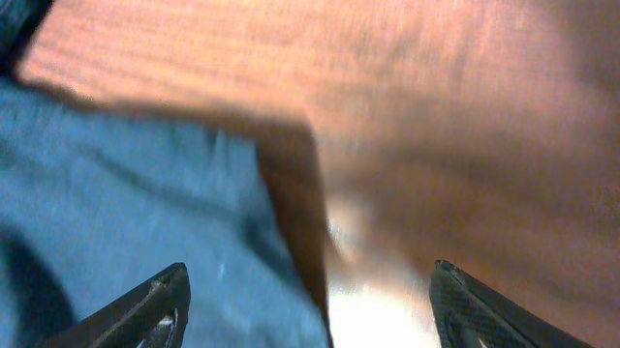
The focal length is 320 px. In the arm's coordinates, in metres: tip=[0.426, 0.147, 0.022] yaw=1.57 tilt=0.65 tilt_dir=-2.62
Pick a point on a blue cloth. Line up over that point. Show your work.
Blue cloth: at (117, 194)
Spot straight below the gripper: (337, 269)
Offset right in the picture: about -0.121 m
Offset up in the picture: about 0.032 m
Picture right, in the arm's axes = (cos(yaw), sin(yaw)) = (cos(1.57), sin(1.57)) = (0.001, 1.000)
Picture up, in the arm's axes = (-sin(yaw), cos(yaw)) = (-1.000, 0.001)
Move = offset right * picture right + offset up * picture up = -0.121 * (0.001, 1.000) + 0.032 * (-1.000, 0.001) = (-0.032, -0.121) m
New position = tip + move = (0.426, 0.147) + (-0.032, -0.121) = (0.394, 0.026) m
Distance to move = sqrt((-0.032)^2 + (-0.121)^2) = 0.125 m
Lined up already (within 0.02 m)? 0.125 >= 0.02, so no
